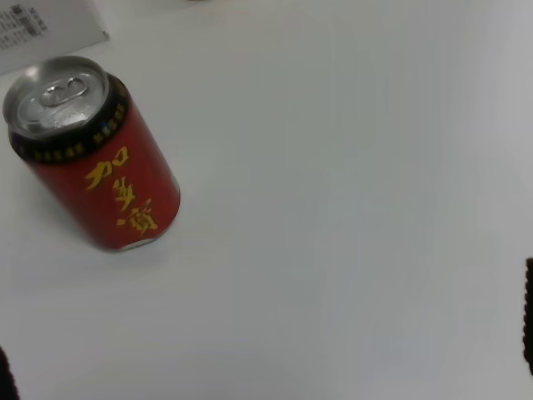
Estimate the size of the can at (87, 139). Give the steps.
Real size ≈ 12.2 cm
Edge pixels: (27, 70), (166, 228)
Size in the image = √((166 − 27)² + (228 − 70)²) = 210 px
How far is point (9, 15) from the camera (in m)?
0.498
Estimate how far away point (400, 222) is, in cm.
41.1
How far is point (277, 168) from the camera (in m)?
0.447
